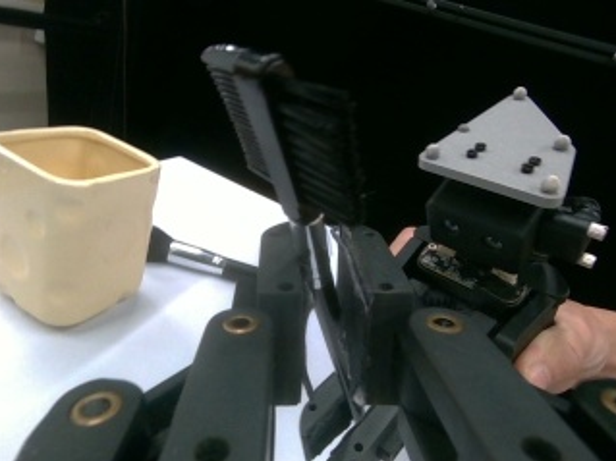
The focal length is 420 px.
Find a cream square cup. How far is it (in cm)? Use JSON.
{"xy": [66, 220], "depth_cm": 23.2}
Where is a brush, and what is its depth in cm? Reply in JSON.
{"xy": [170, 251], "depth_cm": 36.7}
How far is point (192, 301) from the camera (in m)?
0.34
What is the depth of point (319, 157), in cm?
7.2
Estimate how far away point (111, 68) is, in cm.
125.6
